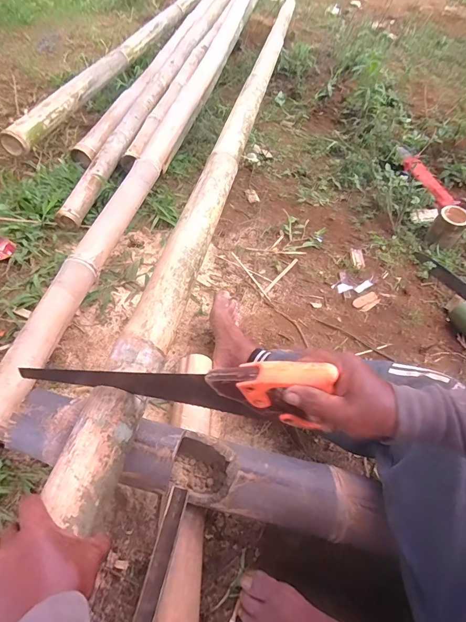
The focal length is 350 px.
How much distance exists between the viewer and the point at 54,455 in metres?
0.511

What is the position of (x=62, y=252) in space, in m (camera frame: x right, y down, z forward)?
(-0.505, -0.173, 1.037)

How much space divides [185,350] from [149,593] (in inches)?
18.00

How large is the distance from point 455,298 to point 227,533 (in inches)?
33.19

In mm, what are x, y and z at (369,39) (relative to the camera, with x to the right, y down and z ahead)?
(673, -1342, 1696)

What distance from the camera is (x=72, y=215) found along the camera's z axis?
3.407 feet

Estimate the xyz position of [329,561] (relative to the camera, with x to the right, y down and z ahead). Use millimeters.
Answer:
(156, 403, 576)

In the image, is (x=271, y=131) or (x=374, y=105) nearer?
(x=374, y=105)

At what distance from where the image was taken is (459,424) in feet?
1.114

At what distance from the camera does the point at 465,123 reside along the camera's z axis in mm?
1358

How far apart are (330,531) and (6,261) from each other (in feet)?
3.307

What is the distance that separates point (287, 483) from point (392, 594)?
0.242 m

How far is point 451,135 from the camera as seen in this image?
1.358 metres

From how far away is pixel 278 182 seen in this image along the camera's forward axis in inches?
53.48

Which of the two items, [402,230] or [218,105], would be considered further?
[218,105]

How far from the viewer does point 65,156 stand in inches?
49.98

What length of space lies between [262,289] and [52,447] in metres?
0.627

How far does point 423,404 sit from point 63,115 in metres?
1.518

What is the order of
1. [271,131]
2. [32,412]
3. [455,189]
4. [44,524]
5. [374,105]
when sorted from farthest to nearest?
[271,131]
[374,105]
[455,189]
[32,412]
[44,524]

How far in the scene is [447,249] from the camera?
1099mm

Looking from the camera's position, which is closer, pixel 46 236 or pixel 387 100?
pixel 46 236

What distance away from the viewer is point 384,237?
45.80 inches

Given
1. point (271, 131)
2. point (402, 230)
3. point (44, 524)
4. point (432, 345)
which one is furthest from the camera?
point (271, 131)
